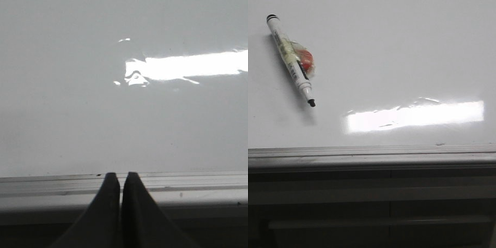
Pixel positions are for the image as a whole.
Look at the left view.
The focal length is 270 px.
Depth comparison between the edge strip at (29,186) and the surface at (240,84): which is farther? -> The surface at (240,84)
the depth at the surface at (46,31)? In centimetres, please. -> Approximately 18.1 centimetres
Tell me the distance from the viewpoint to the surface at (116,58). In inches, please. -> Approximately 7.1 inches
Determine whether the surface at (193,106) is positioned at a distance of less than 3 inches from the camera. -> No
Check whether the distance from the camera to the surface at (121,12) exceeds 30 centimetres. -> No
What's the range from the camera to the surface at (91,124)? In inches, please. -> Approximately 6.7 inches
